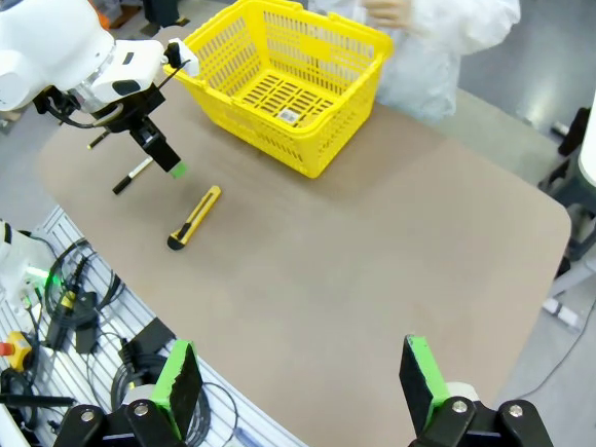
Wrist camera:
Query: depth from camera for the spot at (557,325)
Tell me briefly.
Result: About 128.1 cm from the camera.
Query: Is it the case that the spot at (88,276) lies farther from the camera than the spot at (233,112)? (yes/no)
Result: Yes.
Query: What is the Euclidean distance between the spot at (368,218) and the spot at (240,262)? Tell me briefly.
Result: 24.2 cm or so.
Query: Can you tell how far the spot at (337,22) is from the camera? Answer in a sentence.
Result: The camera is 56.4 cm from the spot at (337,22).
